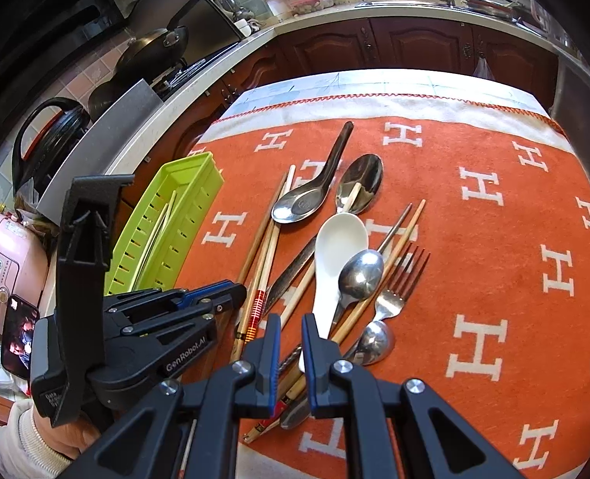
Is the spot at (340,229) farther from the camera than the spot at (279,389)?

Yes.

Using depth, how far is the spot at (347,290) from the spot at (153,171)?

Approximately 17.3 inches.

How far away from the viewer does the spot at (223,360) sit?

Approximately 7.1 inches.

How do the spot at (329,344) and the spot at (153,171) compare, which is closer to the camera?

The spot at (329,344).

